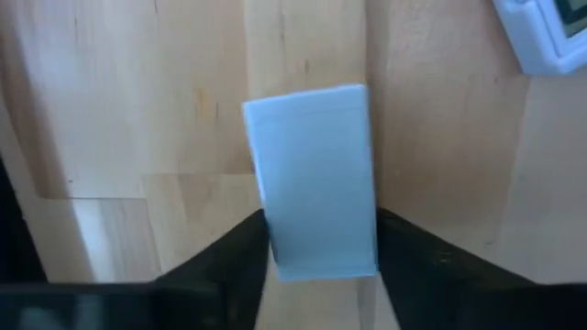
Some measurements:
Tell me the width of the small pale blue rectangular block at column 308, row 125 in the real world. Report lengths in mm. My estimate is 34 millimetres.
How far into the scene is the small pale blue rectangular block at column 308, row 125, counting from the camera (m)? 0.084 metres.
